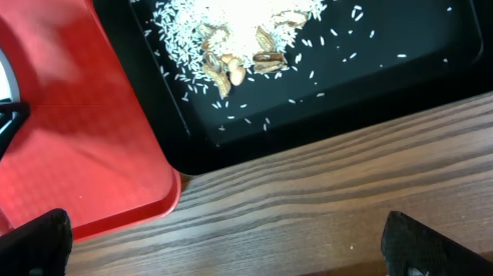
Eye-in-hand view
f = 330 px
In tool coordinates, the vertical delta from the gripper's pointing axis to the black tray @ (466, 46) is 1.4 cm up.
To reach the black tray, the hand has to go right.
The camera sees the black tray at a depth of 23.4 cm.
